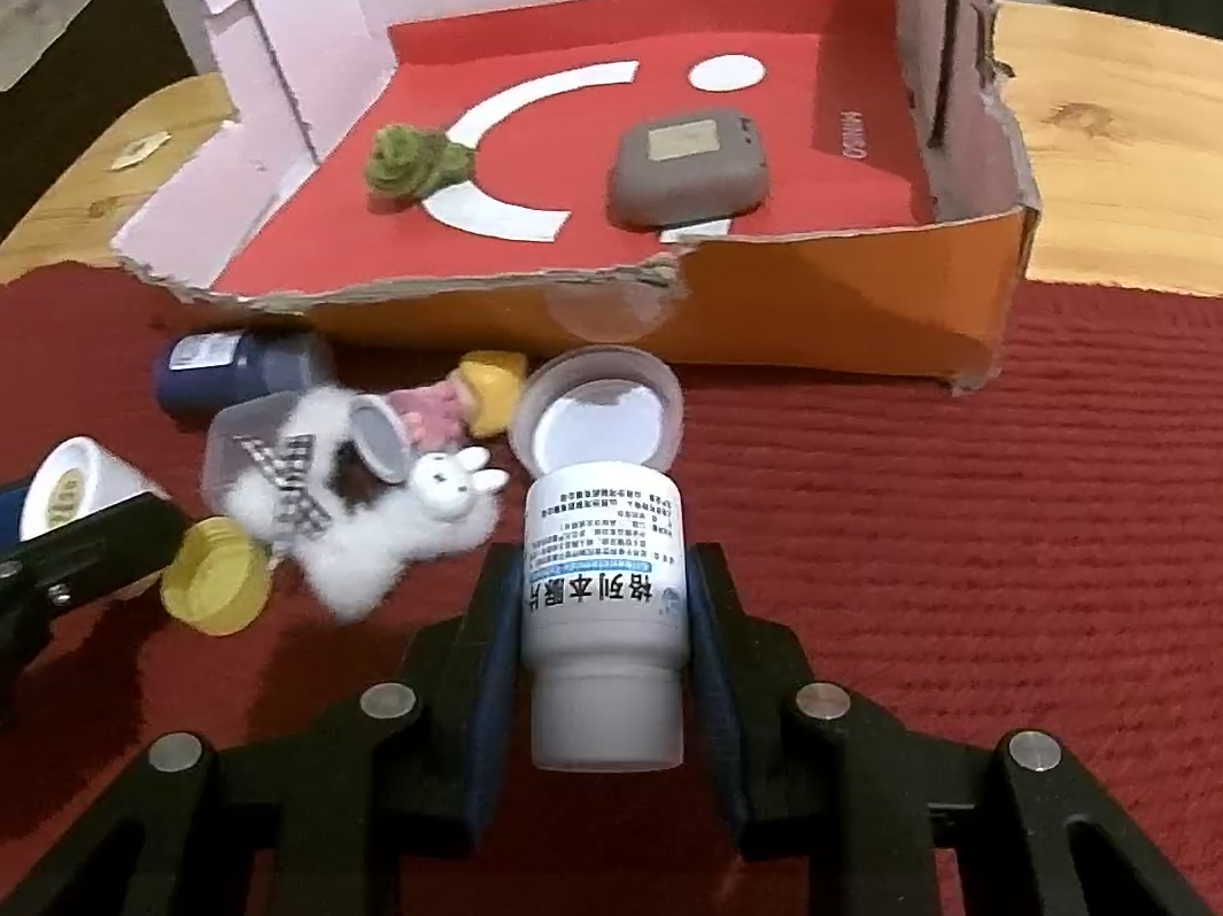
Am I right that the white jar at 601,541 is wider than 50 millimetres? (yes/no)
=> No
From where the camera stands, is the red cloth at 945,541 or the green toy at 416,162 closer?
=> It's the red cloth.
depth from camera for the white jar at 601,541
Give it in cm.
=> Approximately 10.5 centimetres.
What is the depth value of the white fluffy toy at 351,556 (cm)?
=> Somewhere near 14.7 centimetres.
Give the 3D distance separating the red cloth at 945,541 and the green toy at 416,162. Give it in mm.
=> My estimate is 207 millimetres.
